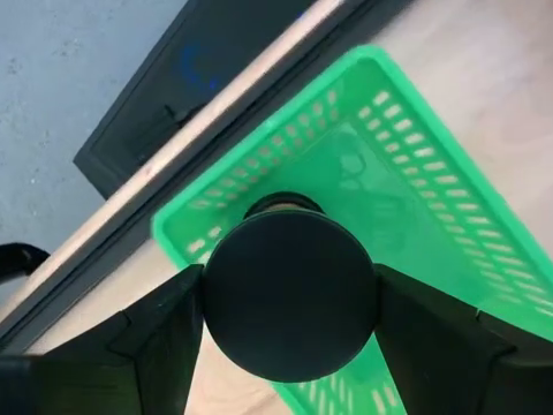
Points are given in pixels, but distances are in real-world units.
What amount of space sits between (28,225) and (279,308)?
125.5cm

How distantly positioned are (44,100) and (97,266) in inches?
42.32

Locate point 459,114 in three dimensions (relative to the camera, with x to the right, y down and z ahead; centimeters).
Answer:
(8.9, -4.6, 19.0)

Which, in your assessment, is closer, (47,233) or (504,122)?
(504,122)

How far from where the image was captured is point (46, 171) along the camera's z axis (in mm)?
1066

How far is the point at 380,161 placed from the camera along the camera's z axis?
192mm

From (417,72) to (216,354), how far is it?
18.6 centimetres

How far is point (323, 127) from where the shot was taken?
181mm

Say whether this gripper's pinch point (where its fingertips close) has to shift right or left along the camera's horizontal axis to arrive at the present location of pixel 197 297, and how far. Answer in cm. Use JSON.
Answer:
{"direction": "left", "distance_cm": 2.2}

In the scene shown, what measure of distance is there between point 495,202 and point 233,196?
0.109 m

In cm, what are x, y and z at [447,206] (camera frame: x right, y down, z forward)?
(7.7, 0.0, 17.5)

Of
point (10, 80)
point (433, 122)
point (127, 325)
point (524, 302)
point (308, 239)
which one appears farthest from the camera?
point (10, 80)

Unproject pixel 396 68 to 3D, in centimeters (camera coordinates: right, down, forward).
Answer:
(4.2, -4.9, 13.6)

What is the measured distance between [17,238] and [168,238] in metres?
1.218

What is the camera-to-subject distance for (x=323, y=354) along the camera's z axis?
97 mm

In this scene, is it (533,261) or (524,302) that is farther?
(524,302)

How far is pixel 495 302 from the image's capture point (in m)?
0.191

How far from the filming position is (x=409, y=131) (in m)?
0.154

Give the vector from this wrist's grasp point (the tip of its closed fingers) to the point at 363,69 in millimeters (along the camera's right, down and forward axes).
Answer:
(30, -72, 33)

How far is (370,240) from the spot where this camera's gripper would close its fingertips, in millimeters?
100

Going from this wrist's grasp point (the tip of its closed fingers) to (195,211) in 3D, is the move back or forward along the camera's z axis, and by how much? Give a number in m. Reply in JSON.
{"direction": "forward", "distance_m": 0.052}

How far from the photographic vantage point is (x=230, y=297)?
0.096m

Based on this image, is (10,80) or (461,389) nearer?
(461,389)

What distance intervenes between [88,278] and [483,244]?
205 mm

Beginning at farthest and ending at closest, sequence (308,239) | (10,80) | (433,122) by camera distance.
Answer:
1. (10,80)
2. (433,122)
3. (308,239)

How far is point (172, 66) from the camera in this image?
501 mm

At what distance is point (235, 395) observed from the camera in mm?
215
